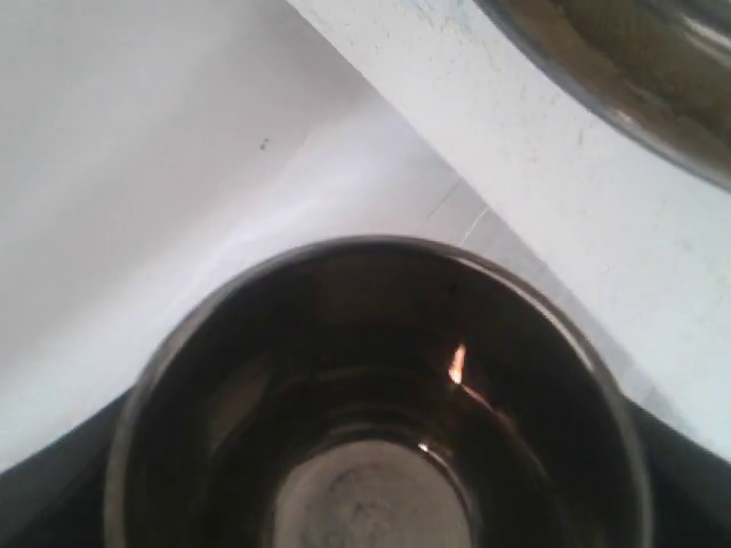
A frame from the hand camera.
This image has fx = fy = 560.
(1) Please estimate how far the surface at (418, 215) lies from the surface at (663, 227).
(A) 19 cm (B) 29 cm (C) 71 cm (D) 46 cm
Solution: (B)
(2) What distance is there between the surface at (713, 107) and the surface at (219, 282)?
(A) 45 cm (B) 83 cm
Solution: (A)
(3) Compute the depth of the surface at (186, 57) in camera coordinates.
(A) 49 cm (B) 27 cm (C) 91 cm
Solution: (A)
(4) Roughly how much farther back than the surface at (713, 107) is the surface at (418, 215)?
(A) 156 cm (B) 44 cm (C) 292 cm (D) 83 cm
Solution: (B)
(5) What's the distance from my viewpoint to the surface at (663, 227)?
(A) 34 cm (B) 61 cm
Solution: (A)
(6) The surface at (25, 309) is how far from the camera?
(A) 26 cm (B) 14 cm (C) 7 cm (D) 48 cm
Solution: (D)
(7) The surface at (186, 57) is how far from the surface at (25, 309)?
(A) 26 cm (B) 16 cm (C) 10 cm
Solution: (A)
